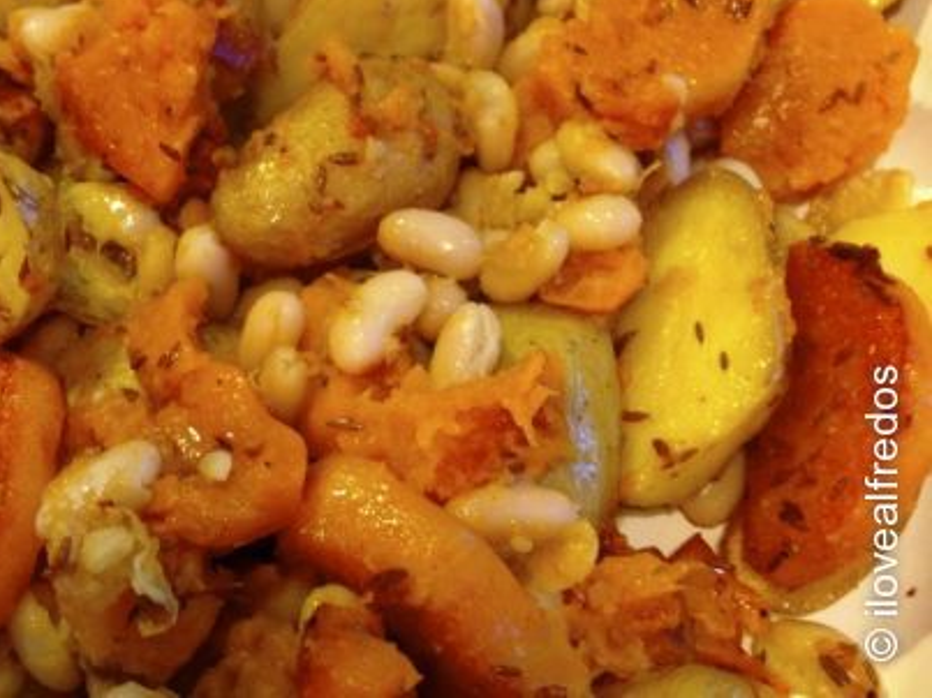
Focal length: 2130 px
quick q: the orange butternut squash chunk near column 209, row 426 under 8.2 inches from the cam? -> no
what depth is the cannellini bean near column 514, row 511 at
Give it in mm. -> 287
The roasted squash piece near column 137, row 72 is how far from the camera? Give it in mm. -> 318
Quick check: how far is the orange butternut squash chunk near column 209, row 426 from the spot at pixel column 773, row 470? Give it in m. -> 0.084
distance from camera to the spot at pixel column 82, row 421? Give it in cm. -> 30.2
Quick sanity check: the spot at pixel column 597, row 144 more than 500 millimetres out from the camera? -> no
